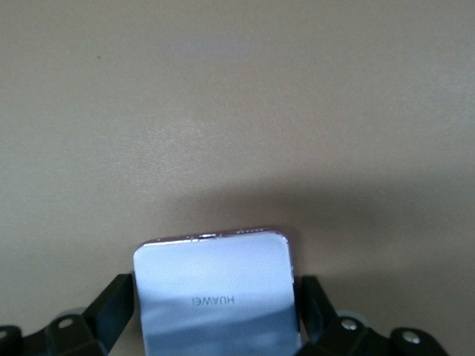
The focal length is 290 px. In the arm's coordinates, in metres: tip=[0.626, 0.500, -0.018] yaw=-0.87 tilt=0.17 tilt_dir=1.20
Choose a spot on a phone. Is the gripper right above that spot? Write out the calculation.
Phone: pixel (217, 297)
Where the gripper would land: (220, 283)
Offset right in the picture ≈ 0.002 m
Offset up in the picture ≈ 0.004 m
Picture right, in the arm's axes = (cos(yaw), sin(yaw)) = (cos(-0.87), sin(-0.87)) = (0.645, -0.764)
Picture up, in the arm's axes = (-sin(yaw), cos(yaw)) = (0.764, 0.645)
Move = offset right * picture right + offset up * picture up = 0.002 * (0.645, -0.764) + 0.004 * (0.764, 0.645) = (0.004, 0.001) m
New position = tip + move = (0.626, 0.500) + (0.004, 0.001) = (0.630, 0.501) m
Length of the move = sqrt(0.004^2 + 0.001^2) = 0.004 m
Lined up (within 0.02 m)? 0.004 < 0.02, so yes
